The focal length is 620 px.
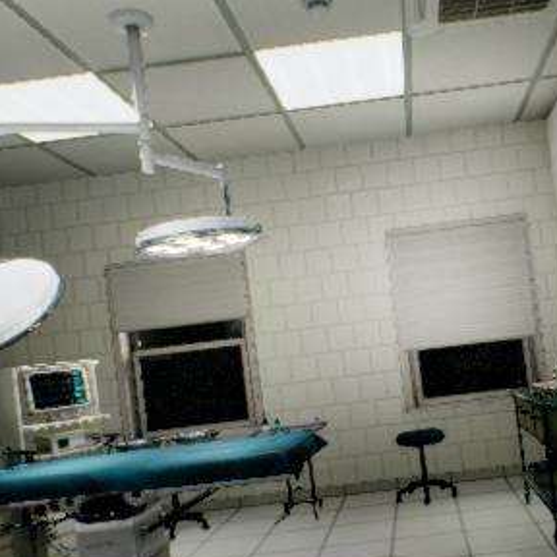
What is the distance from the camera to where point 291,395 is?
232 inches

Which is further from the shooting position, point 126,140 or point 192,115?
point 126,140

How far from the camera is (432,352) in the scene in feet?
18.9

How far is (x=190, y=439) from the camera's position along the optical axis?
5.22 metres

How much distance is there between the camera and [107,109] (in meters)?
4.93

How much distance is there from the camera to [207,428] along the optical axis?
6.14 meters

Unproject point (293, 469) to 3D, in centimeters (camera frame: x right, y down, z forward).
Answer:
(8, 96, 305)

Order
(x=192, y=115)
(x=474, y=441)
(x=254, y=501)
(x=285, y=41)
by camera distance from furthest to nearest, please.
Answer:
1. (x=254, y=501)
2. (x=474, y=441)
3. (x=192, y=115)
4. (x=285, y=41)

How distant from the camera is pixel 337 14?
3746mm

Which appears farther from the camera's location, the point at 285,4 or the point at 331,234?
the point at 331,234

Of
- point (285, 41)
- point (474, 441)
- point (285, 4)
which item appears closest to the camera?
point (285, 4)

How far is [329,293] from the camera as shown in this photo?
19.4 ft

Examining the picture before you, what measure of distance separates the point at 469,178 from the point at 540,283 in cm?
120

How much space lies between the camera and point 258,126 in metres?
5.42

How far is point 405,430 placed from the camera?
18.4ft

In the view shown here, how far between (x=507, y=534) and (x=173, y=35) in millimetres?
3734

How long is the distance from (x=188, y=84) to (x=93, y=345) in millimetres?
2895

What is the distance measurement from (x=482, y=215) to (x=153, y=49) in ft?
10.4

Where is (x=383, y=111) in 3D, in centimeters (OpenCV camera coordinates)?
(91, -138, 522)

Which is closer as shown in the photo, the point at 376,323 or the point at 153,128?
the point at 153,128

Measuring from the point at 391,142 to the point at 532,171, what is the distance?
136cm

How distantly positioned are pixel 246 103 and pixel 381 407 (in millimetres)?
2876

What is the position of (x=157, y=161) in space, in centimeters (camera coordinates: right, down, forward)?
(-62, -63, 369)
